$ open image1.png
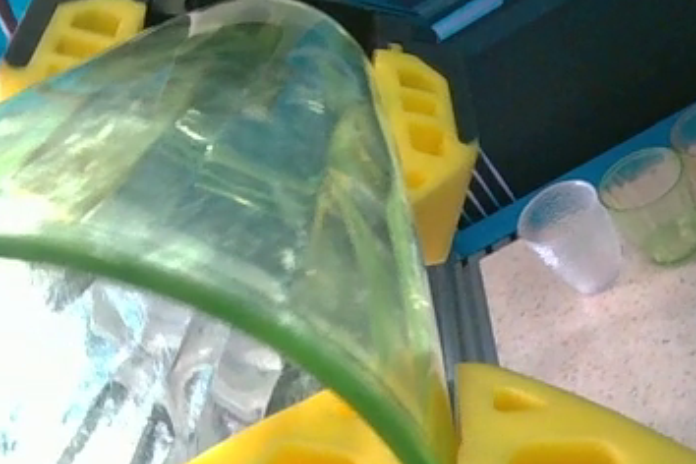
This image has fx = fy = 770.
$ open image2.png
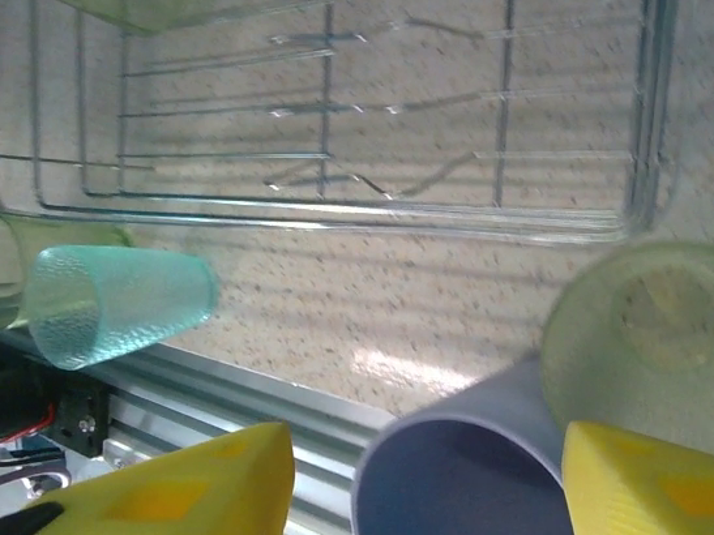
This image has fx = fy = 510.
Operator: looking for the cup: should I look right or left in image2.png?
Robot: left
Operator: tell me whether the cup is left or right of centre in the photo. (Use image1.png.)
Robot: right
